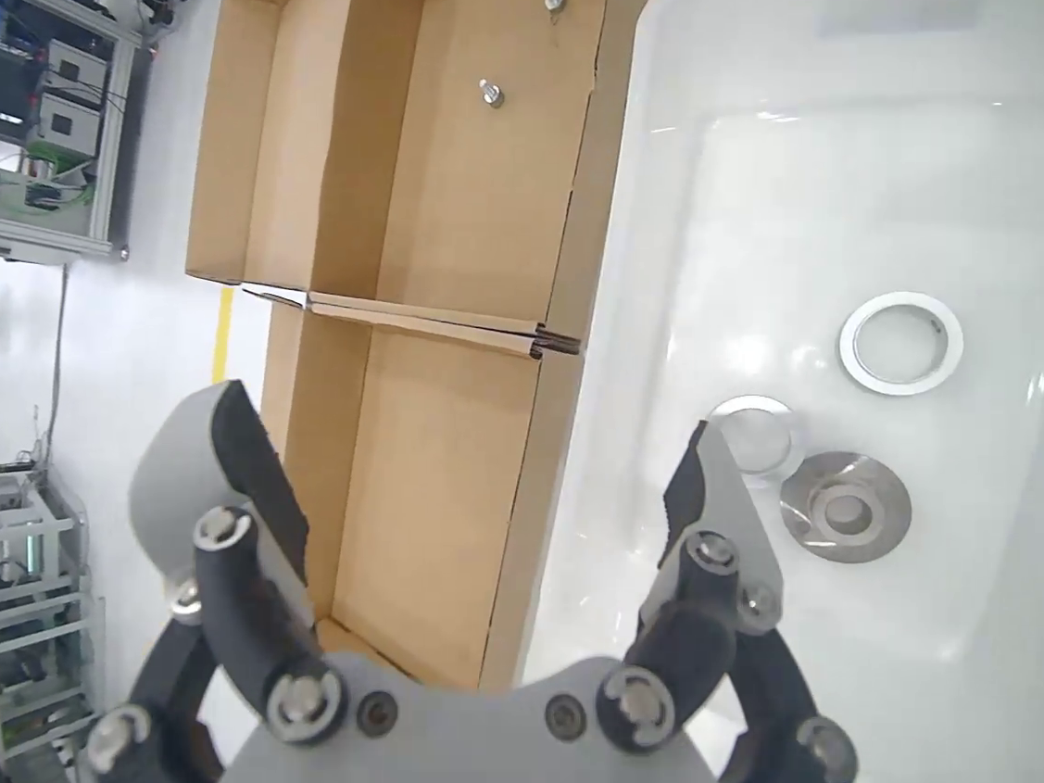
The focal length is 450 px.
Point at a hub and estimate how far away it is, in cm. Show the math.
Position in the image: (848, 509)
Edges: (845, 451), (845, 562)
Apparent span = 562 − 451 = 111 px
True span ≈ 5.5 cm
Distance = focal length × true span / apparent span = 450 × 5.5 / 111 = 22.3 cm
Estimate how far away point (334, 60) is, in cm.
33.9
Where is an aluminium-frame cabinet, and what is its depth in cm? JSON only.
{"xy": [24, 96], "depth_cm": 224.8}
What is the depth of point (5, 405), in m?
4.019
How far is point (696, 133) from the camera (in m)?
0.259
